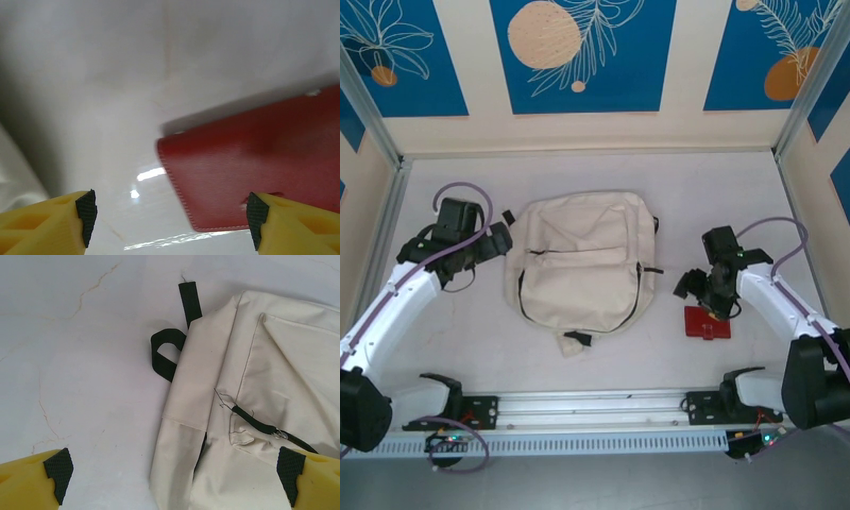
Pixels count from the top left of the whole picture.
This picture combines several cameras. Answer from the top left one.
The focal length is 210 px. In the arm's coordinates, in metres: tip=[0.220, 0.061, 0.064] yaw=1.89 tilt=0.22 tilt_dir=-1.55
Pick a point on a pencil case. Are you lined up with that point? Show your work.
Pencil case: at (255, 170)
Going straight down, the gripper lands at: (184, 162)
Offset right in the image ≈ 0.040 m
Offset up in the image ≈ 0.001 m
Image right, in the arm's axes = (cos(yaw), sin(yaw)) = (cos(1.89), sin(1.89)) = (-0.314, 0.949)
Image up, in the arm's axes = (-sin(yaw), cos(yaw)) = (-0.949, -0.314)
Move = offset right × image right + offset up × image up = 0.040 × (-0.314, 0.949) + 0.001 × (-0.949, -0.314) = (-0.014, 0.038) m
Target = tip + move = (0.220, 0.061) + (-0.014, 0.038) = (0.206, 0.099) m
Distance to move = √((-0.014)² + 0.038²) = 0.040 m
Lined up (within 0.02 m)? 0.040 ≥ 0.02, so no
